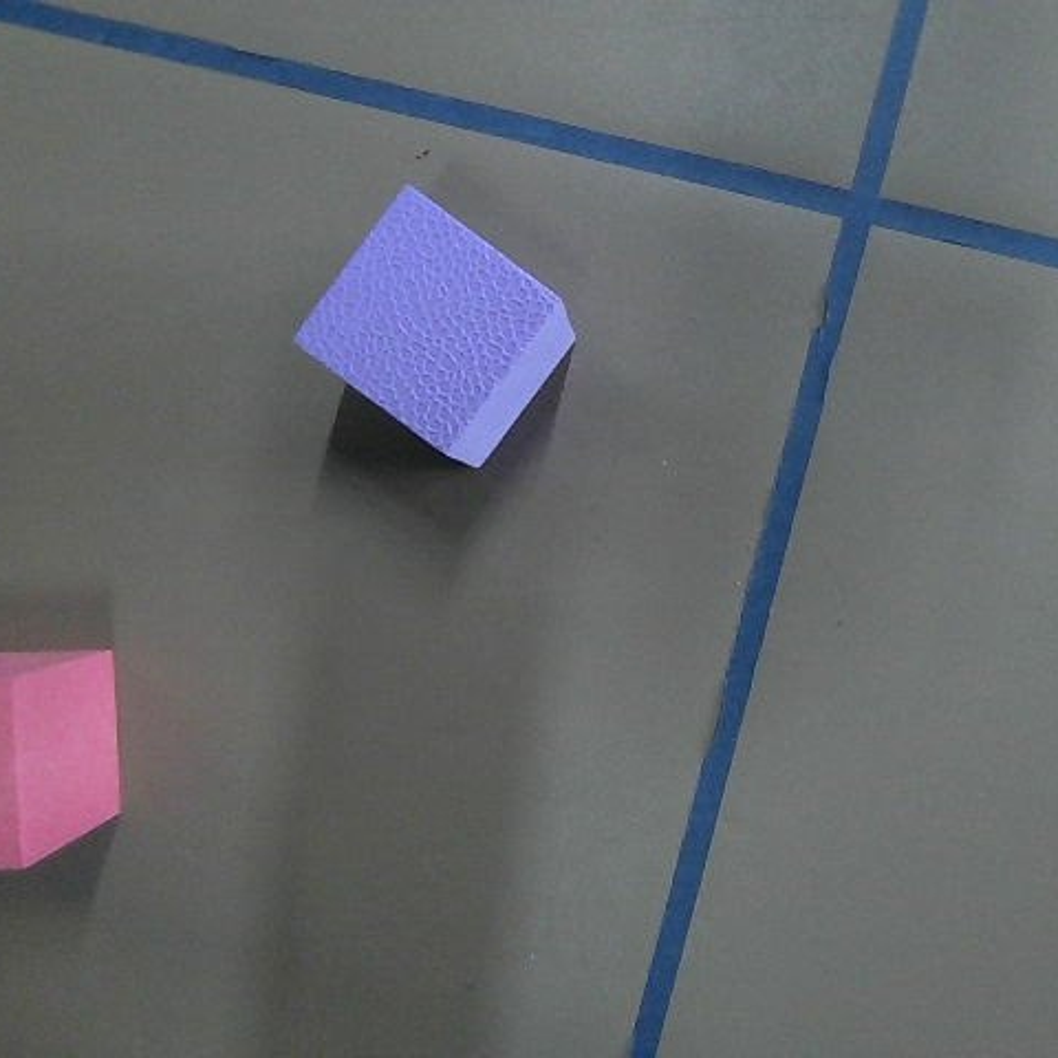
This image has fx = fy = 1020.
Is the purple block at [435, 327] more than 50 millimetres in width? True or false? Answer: True
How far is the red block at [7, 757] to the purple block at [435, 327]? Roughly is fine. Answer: roughly 186 millimetres
